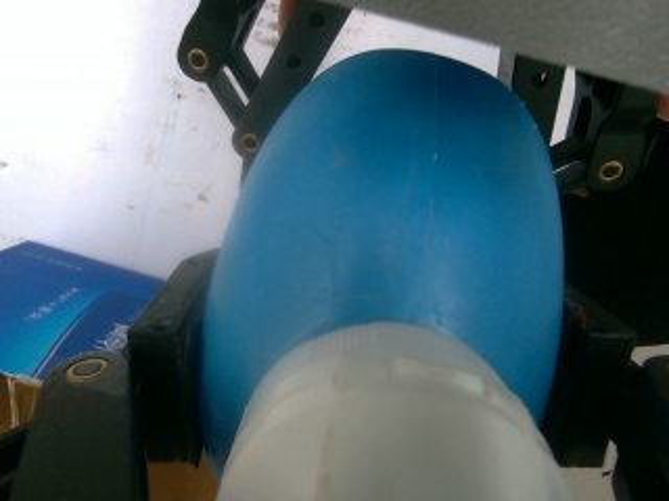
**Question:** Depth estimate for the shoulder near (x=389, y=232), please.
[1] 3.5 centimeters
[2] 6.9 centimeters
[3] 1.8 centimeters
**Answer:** 2

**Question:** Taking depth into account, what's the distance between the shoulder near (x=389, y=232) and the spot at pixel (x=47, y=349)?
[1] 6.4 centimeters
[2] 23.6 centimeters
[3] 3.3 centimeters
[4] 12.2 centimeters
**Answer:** 2

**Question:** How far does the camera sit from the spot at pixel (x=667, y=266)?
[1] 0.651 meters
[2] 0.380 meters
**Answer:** 2

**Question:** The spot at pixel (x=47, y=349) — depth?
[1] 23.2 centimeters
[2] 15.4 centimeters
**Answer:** 1

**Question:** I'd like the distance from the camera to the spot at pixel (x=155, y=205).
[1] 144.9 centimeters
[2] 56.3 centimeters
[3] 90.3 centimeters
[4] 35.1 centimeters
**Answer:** 4

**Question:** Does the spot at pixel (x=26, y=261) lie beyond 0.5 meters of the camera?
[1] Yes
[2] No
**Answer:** 2

